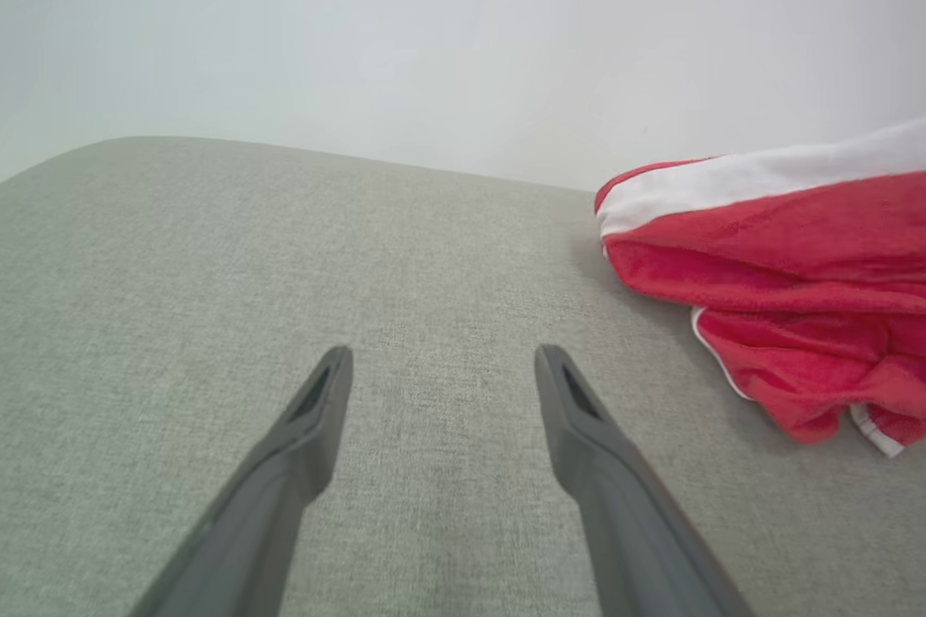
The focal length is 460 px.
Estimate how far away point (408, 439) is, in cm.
17.2
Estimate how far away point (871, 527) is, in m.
0.163
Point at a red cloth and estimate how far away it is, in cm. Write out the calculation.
Location: (840, 272)
Edge pixels: (818, 148), (818, 440)
Size in the image = 440 - 148 = 292 px
Physical size ~ 11.9 cm
Depth = focal length * physical size / size in the image = 460 * 11.9 / 292 = 18.7 cm
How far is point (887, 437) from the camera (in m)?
0.186
